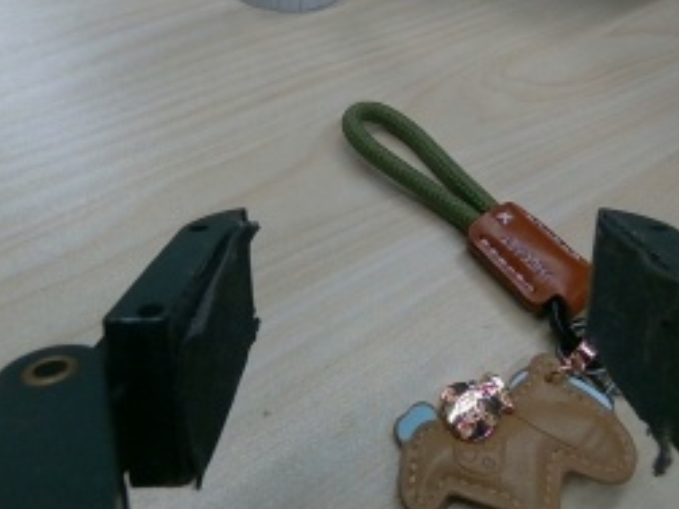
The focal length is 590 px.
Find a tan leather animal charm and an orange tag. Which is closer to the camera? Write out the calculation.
Tan leather animal charm: at (559, 437), depth: about 14.1 cm
Orange tag: at (532, 259), depth: about 17.2 cm
Depths: 14.1 < 17.2
Answer: tan leather animal charm
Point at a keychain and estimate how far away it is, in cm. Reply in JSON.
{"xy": [491, 448], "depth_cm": 13.9}
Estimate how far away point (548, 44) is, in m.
0.270
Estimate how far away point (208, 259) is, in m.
0.082
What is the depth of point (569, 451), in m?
0.138
